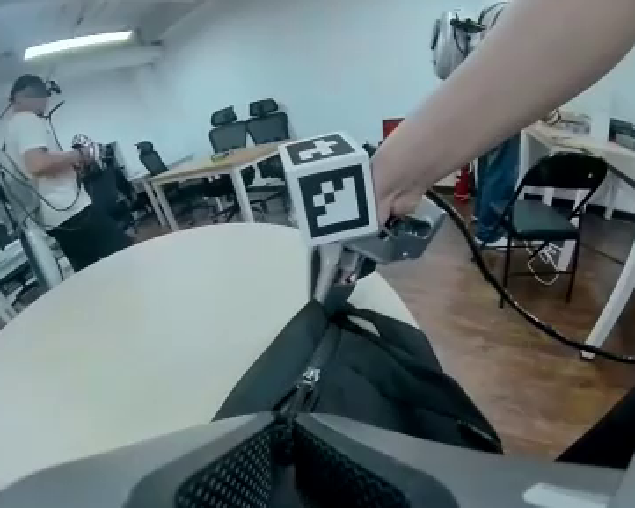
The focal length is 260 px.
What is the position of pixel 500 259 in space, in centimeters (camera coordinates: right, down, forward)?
(121.7, 1.2, 161.2)

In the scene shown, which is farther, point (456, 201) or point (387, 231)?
point (456, 201)

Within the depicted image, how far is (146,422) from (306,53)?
3.226 metres

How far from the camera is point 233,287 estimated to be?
452 mm

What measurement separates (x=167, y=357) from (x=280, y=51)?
327.1 cm

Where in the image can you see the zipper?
(312, 368)

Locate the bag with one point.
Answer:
(400,380)

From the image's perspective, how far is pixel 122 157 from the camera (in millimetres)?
3421

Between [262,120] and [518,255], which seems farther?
[262,120]

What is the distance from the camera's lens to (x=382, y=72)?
2330 mm

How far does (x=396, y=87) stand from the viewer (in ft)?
7.714

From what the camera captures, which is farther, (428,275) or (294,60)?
(294,60)

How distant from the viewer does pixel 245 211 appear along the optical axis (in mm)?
1894

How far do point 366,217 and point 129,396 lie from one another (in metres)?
0.358

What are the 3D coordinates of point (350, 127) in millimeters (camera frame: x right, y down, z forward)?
(375, -1369, 2772)

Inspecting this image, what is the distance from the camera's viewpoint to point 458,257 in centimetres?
175.3

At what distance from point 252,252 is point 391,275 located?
132.0cm

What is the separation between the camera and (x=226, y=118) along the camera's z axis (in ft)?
8.634

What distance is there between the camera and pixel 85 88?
8.667 ft
